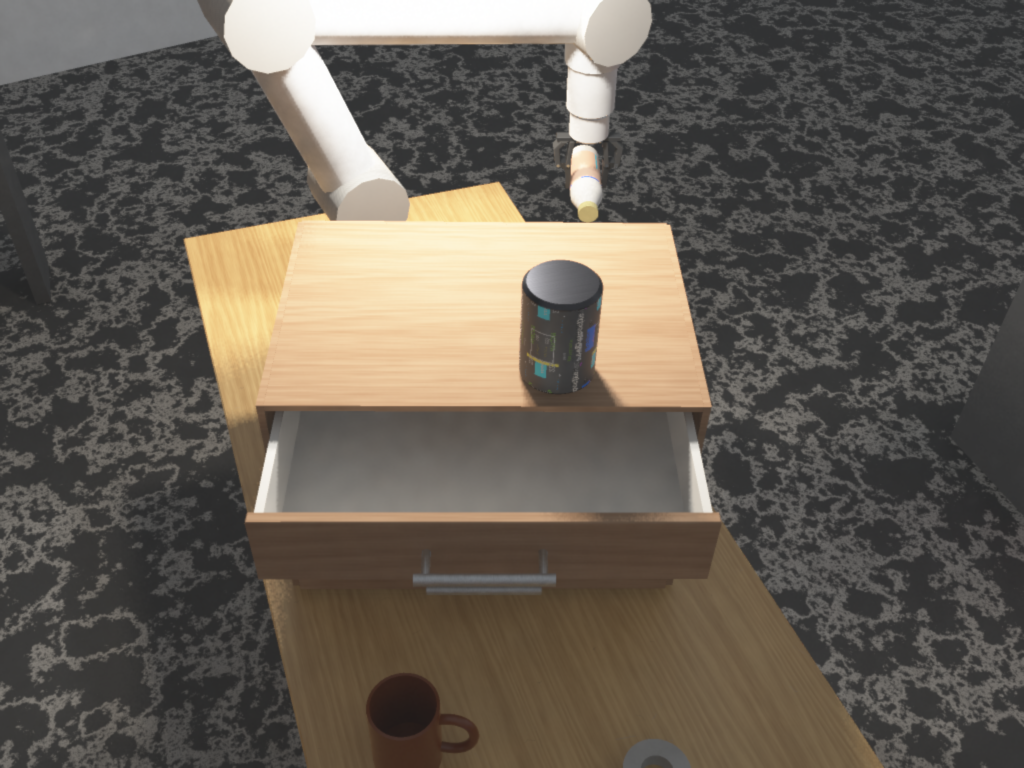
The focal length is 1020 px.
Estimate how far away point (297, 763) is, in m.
1.67
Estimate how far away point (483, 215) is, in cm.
168.9
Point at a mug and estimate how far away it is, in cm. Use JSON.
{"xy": [409, 716], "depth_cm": 101.6}
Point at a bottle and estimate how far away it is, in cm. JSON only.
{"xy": [585, 182], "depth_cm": 154.5}
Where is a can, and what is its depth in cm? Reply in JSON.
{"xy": [559, 326], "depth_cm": 90.9}
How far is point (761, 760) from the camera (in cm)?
100.8
